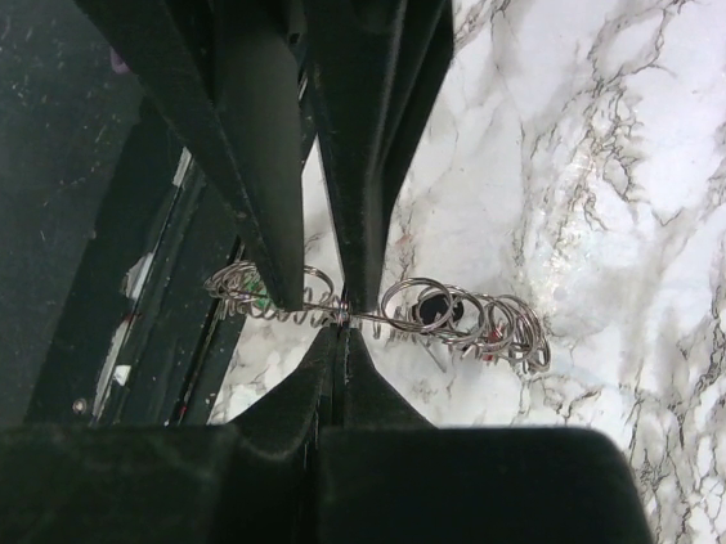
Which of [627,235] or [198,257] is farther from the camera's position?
[198,257]

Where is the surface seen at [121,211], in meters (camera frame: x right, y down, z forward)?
(-0.196, -0.049, 0.409)

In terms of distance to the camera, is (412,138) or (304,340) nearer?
(412,138)

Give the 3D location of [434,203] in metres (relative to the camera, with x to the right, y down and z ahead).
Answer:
(0.051, -0.048, 0.361)

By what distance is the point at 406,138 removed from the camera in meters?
0.13

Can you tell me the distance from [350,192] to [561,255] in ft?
0.89

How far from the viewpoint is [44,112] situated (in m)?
0.43

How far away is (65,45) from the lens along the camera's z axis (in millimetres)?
438

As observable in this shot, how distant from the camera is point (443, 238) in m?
0.36

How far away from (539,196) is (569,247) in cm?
4.0

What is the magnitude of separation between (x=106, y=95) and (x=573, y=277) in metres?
0.40

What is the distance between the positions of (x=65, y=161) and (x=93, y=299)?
0.12 metres

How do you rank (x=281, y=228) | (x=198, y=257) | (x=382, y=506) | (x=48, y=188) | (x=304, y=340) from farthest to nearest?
(x=48, y=188)
(x=198, y=257)
(x=304, y=340)
(x=281, y=228)
(x=382, y=506)

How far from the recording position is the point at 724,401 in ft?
1.02

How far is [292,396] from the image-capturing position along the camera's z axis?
9.4 cm

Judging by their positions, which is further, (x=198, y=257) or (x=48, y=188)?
(x=48, y=188)

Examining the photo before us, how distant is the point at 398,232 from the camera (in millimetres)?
364

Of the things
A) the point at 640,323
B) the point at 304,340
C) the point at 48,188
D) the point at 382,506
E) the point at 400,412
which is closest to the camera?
the point at 382,506

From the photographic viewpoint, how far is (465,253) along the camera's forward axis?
352 mm

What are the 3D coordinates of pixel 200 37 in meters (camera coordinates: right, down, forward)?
(-0.029, -0.041, 0.088)

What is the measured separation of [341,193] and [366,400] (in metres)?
0.04

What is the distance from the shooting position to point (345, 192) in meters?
0.11
